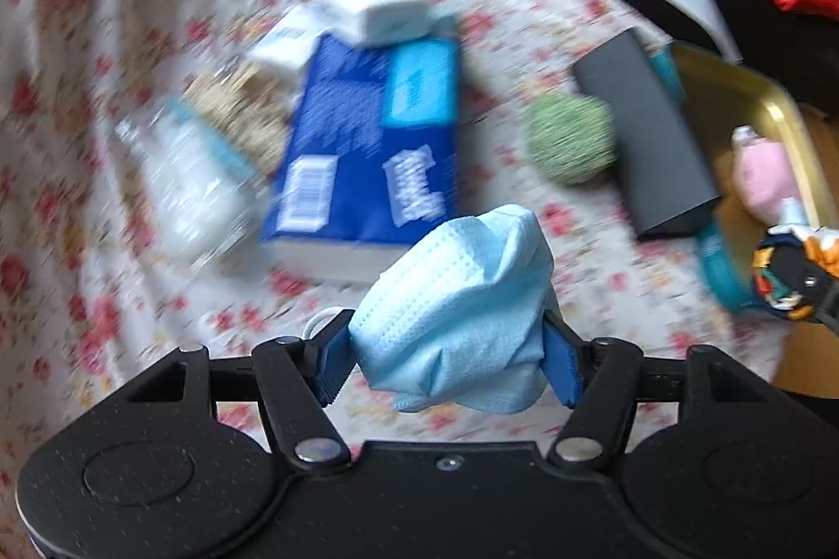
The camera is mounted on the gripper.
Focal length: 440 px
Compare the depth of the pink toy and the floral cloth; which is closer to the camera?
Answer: The floral cloth sits closer.
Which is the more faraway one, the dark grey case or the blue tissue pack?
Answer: Looks like the dark grey case.
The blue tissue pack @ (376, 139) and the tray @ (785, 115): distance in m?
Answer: My estimate is 0.481 m.
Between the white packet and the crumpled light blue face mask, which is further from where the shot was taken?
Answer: Looks like the white packet.
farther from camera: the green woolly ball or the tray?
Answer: The tray is deeper.
